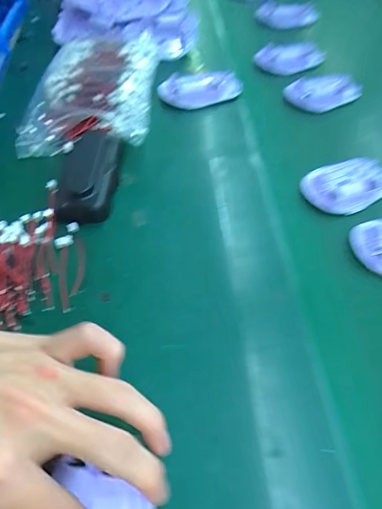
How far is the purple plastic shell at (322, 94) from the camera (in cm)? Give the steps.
Edge pixels: (284, 98), (362, 90)
Real span ≈ 9.8 cm
Span in pixels = √((362 - 284)² + (98 - 90)²) = 78 px
Focal length ≈ 340 px
Distance from the camera = focal length · real span / span in pixels = 340 · 9.8 / 78 = 42.7 cm
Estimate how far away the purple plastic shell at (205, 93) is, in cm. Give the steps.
Edge pixels: (157, 93), (242, 88)
Real span ≈ 10.6 cm
Span in pixels = √((242 - 157)² + (93 - 88)²) = 85 px
Distance from the camera = focal length · real span / span in pixels = 340 · 10.6 / 85 = 42.4 cm
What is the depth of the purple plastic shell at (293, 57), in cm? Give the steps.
Edge pixels: (253, 61), (324, 58)
Real span ≈ 9.8 cm
Span in pixels = √((324 - 253)² + (61 - 58)²) = 71 px
Distance from the camera = focal length · real span / span in pixels = 340 · 9.8 / 71 = 46.9 cm
